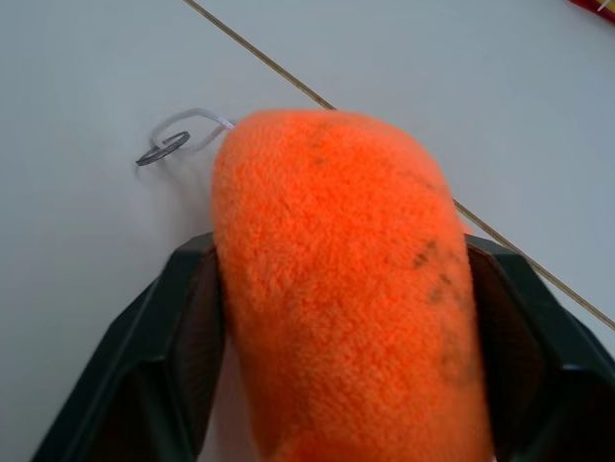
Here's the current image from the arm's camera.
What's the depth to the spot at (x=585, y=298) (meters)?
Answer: It's roughly 0.14 m from the lens.
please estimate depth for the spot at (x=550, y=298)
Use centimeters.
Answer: The spot at (x=550, y=298) sits about 6 cm away.
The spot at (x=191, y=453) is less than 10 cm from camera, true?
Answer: yes
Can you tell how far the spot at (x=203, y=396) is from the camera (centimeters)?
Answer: Its depth is about 7 cm.
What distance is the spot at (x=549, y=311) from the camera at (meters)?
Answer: 0.06 m from the camera.
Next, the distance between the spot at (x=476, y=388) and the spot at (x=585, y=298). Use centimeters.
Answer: I get 10 cm.
